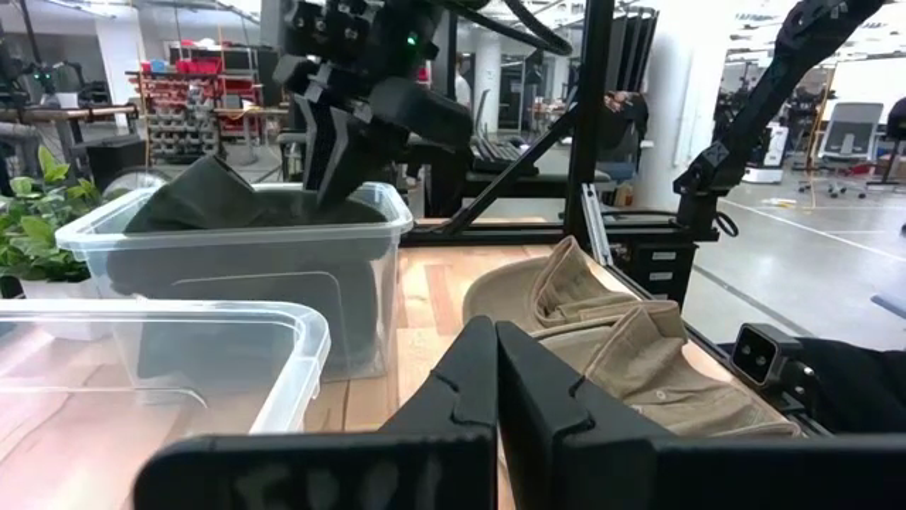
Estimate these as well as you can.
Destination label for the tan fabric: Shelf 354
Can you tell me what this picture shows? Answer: A robot workspace in a large room, with black grippers over a wooden table that holds clear plastic bins, dark fabric in one of them, and tan folded fabric beside them.
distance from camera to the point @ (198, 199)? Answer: About 36.5 centimetres.
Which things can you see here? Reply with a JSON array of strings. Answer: ["clear plastic bins", "tan folded fabric", "dark fabric", "robot arms", "black gripper", "green leafy plant", "wooden tabletop", "office chair"]
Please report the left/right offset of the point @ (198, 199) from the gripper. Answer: Best guess: 21.8 centimetres to the left.
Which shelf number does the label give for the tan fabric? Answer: Shelf 354
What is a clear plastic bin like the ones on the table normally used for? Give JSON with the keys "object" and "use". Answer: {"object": "clear plastic bin", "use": "storing and carrying items"}
